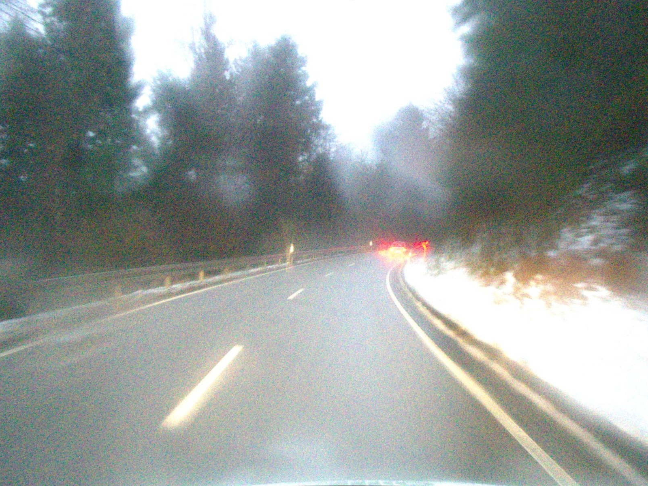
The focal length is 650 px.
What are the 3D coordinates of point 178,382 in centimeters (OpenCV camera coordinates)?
(-156, 143, 711)

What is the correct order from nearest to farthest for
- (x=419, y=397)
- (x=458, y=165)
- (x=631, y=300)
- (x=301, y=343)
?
1. (x=419, y=397)
2. (x=301, y=343)
3. (x=631, y=300)
4. (x=458, y=165)

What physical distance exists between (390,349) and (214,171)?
123ft

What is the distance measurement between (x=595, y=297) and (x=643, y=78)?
4.62 m

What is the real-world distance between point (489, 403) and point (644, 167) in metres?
8.82

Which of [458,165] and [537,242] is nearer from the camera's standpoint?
[537,242]

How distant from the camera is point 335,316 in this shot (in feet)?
44.4

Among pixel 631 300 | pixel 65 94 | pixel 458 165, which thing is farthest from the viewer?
pixel 458 165

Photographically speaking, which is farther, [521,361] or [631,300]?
[631,300]

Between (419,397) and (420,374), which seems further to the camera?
(420,374)

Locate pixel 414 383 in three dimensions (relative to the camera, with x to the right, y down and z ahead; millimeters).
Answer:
(1014, 1495, 7290)

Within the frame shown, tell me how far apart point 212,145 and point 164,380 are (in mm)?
39946

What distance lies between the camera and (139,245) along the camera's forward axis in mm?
29448

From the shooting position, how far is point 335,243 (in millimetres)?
75639

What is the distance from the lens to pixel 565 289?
42.7 feet

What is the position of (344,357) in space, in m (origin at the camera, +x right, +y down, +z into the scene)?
(0.26, 1.43, 8.62)

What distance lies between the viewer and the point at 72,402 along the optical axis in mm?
6177

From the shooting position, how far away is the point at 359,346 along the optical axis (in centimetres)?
960

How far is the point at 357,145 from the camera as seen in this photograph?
2957 inches

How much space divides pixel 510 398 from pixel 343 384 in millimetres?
1744

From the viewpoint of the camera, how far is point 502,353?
8.75m

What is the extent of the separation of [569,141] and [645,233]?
196 inches

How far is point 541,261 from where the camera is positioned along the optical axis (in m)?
15.6
